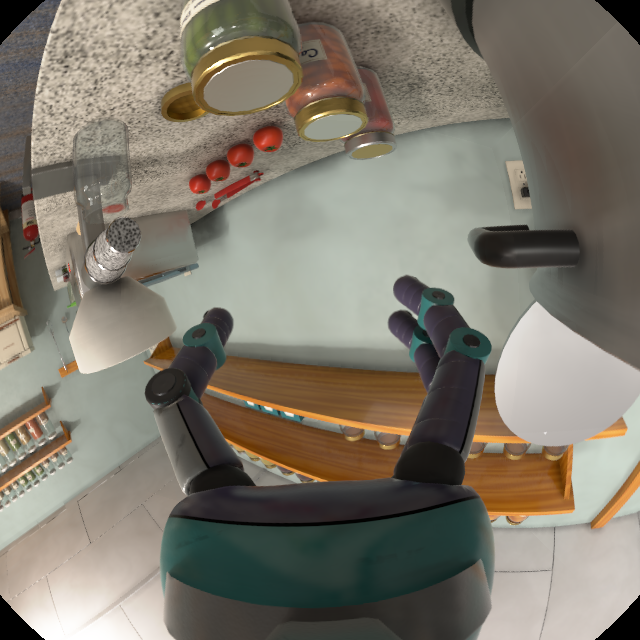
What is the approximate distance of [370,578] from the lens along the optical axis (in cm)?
2.1

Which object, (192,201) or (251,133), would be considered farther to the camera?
(192,201)

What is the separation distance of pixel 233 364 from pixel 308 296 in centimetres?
51.1

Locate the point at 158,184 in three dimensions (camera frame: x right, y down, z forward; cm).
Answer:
(-36.2, -30.3, 43.3)

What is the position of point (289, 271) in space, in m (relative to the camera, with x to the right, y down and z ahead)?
(-0.099, -0.158, 0.814)

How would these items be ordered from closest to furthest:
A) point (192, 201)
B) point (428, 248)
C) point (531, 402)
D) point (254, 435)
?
1. point (531, 402)
2. point (428, 248)
3. point (192, 201)
4. point (254, 435)

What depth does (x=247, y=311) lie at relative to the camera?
995 mm

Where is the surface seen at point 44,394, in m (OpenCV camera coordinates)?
(-2.182, 0.590, 1.088)

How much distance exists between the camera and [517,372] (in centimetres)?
28.7

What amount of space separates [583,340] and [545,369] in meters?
0.074

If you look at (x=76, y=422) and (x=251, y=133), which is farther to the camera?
(x=76, y=422)

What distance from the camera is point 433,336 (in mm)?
84

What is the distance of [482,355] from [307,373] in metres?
0.821

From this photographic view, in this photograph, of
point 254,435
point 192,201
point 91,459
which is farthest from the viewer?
point 91,459

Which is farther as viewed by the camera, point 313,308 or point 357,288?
point 313,308

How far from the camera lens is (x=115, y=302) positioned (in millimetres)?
249

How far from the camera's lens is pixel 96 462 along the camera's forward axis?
1.420 meters

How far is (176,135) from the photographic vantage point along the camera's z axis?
10.91 inches

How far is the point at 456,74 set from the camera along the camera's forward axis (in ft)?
0.687

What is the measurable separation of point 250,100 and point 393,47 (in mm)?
229

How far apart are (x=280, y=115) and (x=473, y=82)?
12.86 inches

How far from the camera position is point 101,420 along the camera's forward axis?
5.126 ft

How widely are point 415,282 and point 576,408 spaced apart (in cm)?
43.0
